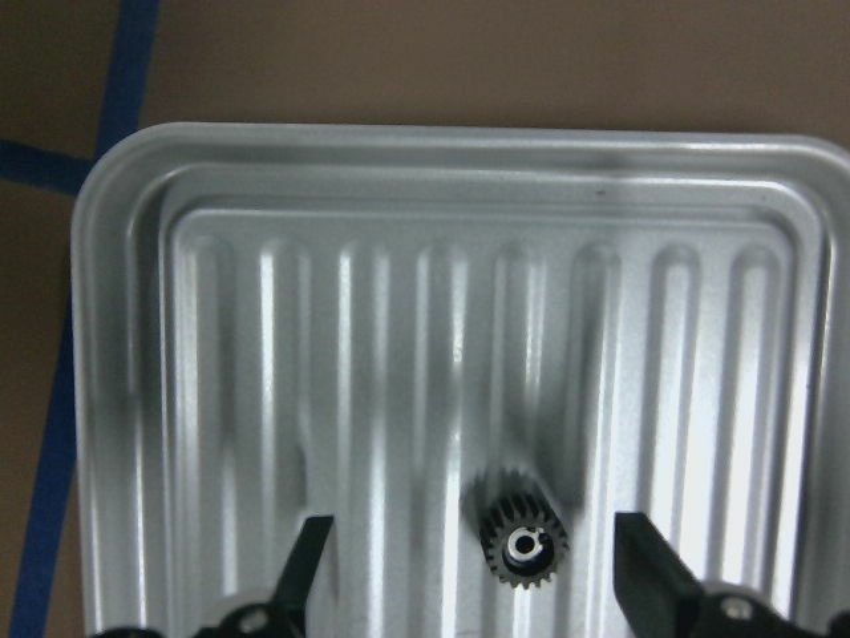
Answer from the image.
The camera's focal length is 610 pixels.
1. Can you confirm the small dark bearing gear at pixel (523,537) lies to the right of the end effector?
Yep
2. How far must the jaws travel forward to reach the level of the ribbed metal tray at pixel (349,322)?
Projected onto the approach axis, the distance from the fingertips to the ribbed metal tray at pixel (349,322) comes to 0.6 cm.
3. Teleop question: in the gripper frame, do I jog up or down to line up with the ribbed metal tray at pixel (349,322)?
In the gripper's own frame, the vertical direction toward the ribbed metal tray at pixel (349,322) is up.
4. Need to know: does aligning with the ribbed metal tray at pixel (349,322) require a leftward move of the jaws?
Yep
